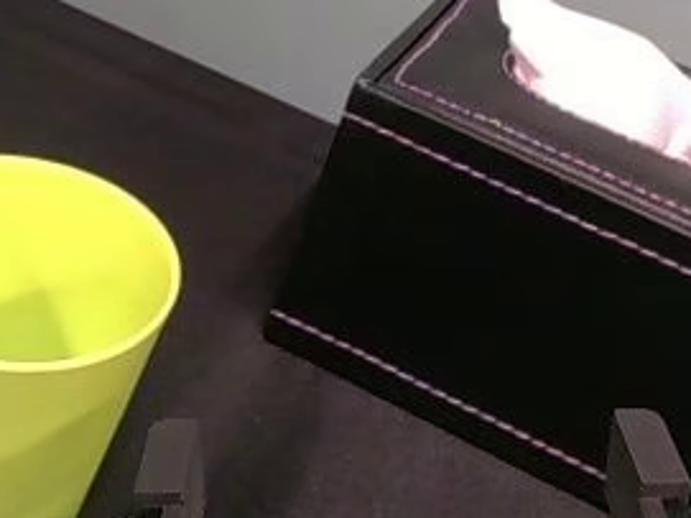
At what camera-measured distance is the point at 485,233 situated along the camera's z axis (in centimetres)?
27.5

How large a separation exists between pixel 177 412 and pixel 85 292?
72 millimetres

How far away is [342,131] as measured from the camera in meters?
0.275

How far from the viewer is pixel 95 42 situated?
0.436 m

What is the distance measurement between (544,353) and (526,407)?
0.020m

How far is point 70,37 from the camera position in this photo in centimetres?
43.3

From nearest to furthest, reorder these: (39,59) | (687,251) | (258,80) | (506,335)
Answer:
(687,251) < (506,335) < (39,59) < (258,80)

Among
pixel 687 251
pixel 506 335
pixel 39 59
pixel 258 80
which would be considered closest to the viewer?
pixel 687 251

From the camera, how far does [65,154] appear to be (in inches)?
14.35

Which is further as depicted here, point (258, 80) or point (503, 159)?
point (258, 80)

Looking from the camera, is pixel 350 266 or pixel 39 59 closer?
pixel 350 266

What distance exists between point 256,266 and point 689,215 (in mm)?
148

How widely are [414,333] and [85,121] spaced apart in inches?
6.50

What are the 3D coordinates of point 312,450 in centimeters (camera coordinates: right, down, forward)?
(-0.9, 5.3, 29.1)

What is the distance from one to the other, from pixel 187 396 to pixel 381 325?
60mm

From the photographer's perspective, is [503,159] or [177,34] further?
[177,34]

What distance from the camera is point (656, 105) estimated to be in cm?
29.5

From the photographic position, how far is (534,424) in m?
0.301

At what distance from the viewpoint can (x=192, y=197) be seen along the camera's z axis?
14.54 inches

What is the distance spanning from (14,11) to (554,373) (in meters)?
0.288

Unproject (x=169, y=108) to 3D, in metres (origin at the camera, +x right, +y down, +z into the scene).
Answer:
(-0.073, -0.063, 0.413)

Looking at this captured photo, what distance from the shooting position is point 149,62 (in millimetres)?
436

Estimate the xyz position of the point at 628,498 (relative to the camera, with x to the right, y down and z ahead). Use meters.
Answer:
(0.046, 0.039, 0.170)
